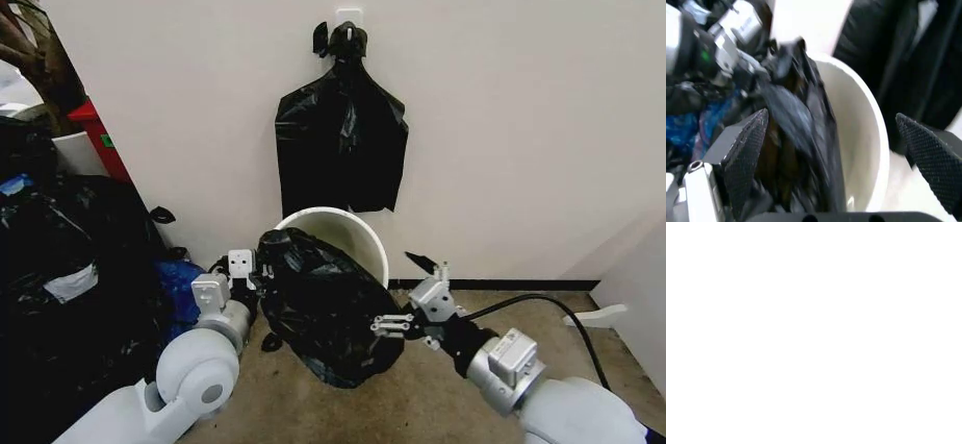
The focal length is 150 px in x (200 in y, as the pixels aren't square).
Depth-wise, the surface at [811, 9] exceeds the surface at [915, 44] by 23 cm.
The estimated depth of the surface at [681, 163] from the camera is 58 cm.
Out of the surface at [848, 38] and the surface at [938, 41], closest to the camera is the surface at [938, 41].
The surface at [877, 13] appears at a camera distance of 36 cm.
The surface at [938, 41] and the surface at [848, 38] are 19 cm apart.
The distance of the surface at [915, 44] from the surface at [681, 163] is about 82 cm.
